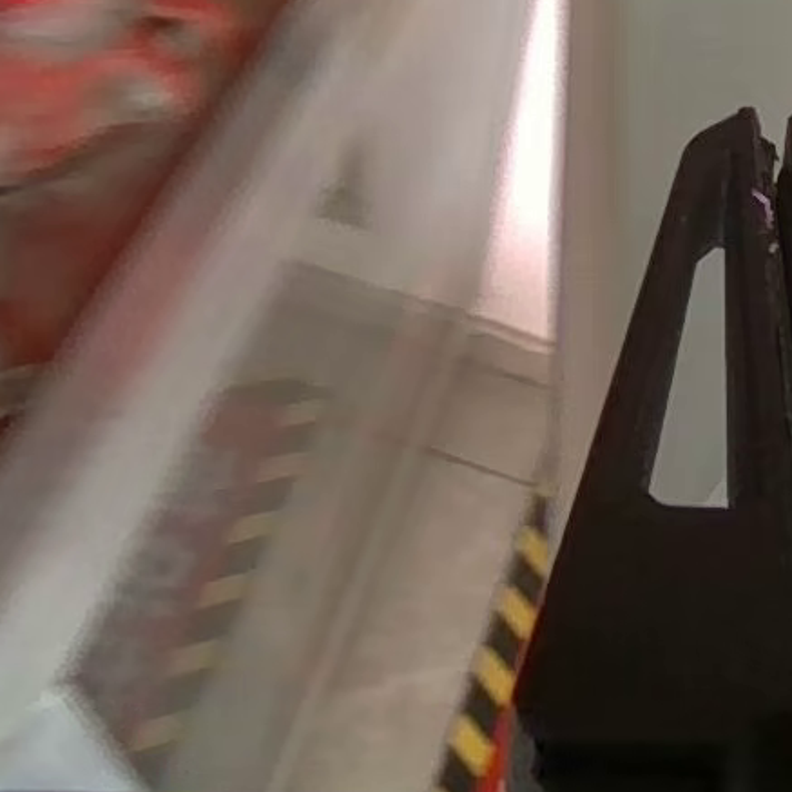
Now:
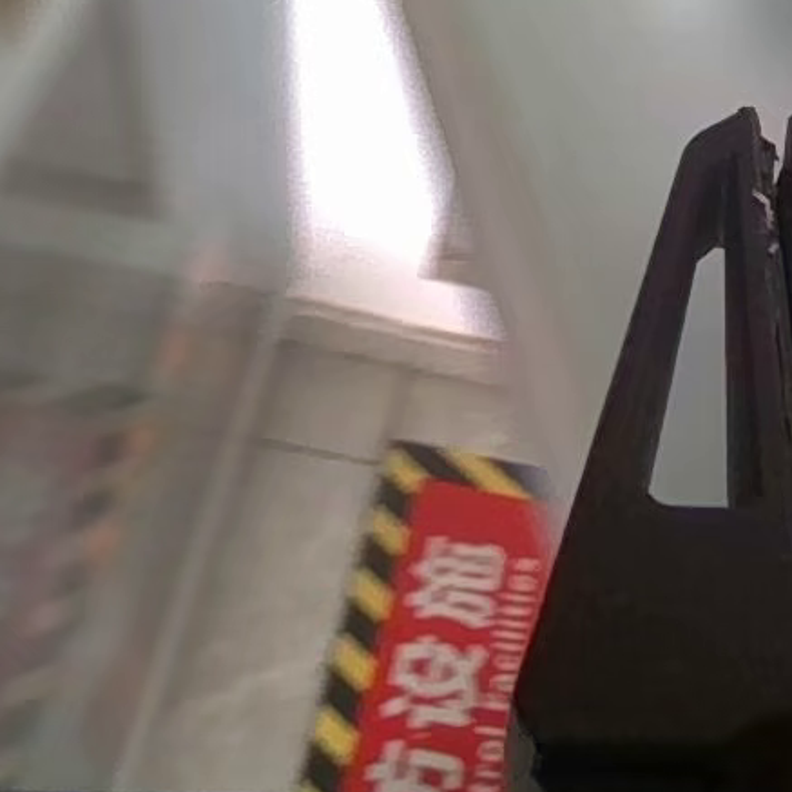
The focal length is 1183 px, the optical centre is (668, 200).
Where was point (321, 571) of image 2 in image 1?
[472, 583]
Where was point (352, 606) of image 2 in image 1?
[498, 620]
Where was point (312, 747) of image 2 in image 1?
[450, 753]
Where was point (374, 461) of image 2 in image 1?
[530, 482]
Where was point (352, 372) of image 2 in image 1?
[517, 393]
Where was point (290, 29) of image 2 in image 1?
[524, 60]
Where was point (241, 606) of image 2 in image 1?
[397, 607]
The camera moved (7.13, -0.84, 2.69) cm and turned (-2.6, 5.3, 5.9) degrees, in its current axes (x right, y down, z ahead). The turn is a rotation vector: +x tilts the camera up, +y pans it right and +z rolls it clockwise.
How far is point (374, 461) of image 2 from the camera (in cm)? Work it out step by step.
Same point in image 1: (530, 482)
Lens distortion: small
Without the rotation = (530, 482) rotated by (2.6, -5.3, -5.9) degrees = (447, 448)
Disparity in x = 447 - 374 = 73 px
Pixels from centre = 447 - 668 = -221 px
Depth = (focal length × move right - pixels from centre × move ahead) / disparity = (1183 × 7.13 - (-221) × 2.69) / 73 = (8434.79 - (-594.49)) / 73 = 9029.28 / 73 = 123.7 cm
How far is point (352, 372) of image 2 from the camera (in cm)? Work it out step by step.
Same point in image 1: (517, 393)
Lens distortion: small
Without the rotation = (517, 393) rotated by (2.6, -5.3, -5.9) degrees = (424, 361)
Disparity in x = 424 - 352 = 72 px
Pixels from centre = 424 - 668 = -244 px
Depth = (focal length × move right - pixels from centre × move ahead) / disparity = (1183 × 7.13 - (-244) × 2.69) / 72 = (8434.79 - (-656.36)) / 72 = 9091.15 / 72 = 126.3 cm
